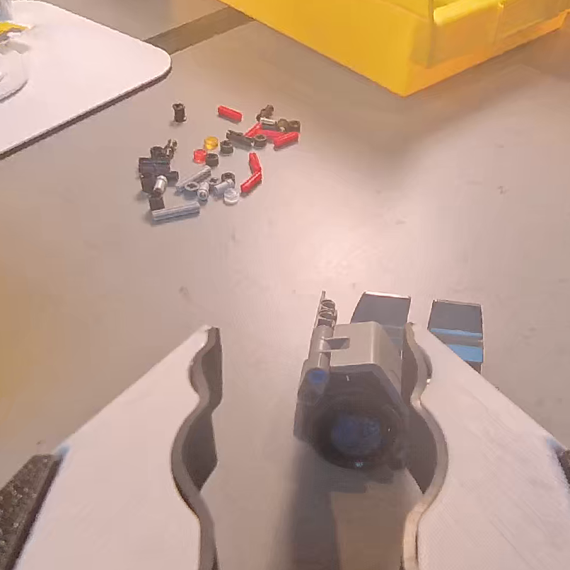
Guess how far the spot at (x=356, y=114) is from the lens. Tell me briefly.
38.0 cm or so.
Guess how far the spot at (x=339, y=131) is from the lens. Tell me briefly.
36.5 cm or so.
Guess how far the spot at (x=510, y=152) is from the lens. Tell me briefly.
35.0 cm or so.
